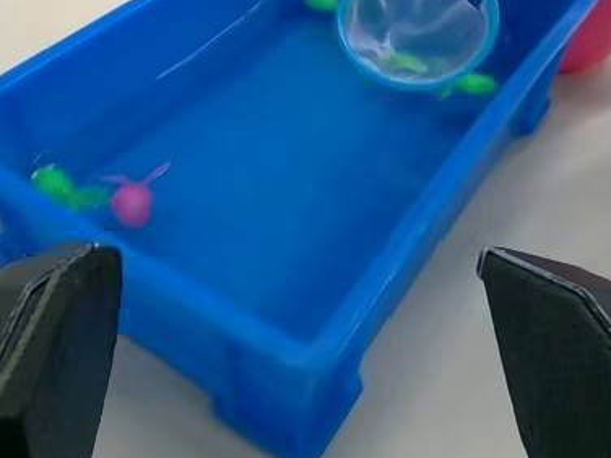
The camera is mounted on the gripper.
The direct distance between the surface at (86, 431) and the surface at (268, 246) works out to 19.3 cm.
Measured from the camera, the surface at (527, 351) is 8.4 cm away.
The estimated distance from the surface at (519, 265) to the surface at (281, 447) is 14.5 cm.
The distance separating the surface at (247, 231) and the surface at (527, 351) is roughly 19.7 cm.
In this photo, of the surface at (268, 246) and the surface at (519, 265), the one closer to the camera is the surface at (519, 265).
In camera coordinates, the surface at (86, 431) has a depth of 7.6 cm.
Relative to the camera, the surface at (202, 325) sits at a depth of 18.2 cm.
